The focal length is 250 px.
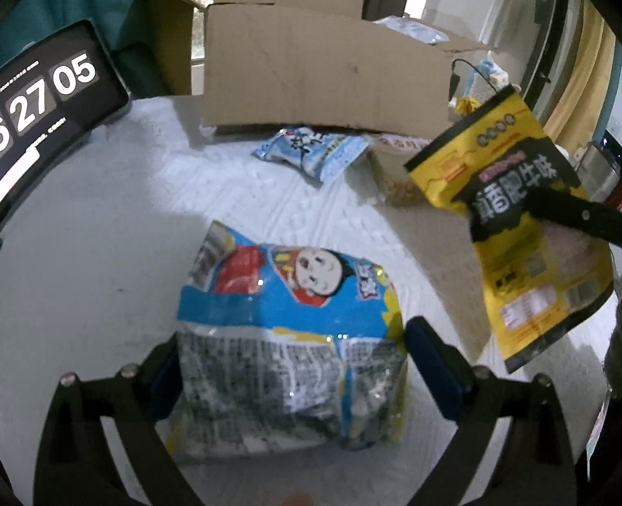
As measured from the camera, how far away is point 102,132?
0.196 meters

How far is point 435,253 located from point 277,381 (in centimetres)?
15.4

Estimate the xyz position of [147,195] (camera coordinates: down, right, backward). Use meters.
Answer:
(-0.043, -0.124, -0.159)

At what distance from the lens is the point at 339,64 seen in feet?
0.558

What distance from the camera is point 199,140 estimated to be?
210 mm

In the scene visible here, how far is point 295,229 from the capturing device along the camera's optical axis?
16.5 cm

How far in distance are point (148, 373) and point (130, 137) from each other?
0.258 m

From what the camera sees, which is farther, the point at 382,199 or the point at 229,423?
the point at 382,199

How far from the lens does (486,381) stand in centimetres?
6.1

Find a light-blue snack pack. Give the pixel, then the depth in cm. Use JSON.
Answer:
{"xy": [314, 148], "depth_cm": 18.5}

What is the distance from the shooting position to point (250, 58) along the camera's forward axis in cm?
14.7

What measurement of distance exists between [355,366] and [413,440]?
0.218 feet

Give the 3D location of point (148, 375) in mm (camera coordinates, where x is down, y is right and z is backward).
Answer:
(41, -54, -64)

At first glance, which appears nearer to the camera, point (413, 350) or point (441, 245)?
point (413, 350)

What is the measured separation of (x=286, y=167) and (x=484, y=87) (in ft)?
1.596

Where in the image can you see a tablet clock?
(38, 107)

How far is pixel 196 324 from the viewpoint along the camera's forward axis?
3.20 inches

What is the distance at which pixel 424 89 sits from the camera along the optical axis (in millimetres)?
206

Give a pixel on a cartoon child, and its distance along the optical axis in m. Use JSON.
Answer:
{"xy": [318, 273], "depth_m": 0.101}

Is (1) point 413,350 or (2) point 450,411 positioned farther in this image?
(1) point 413,350
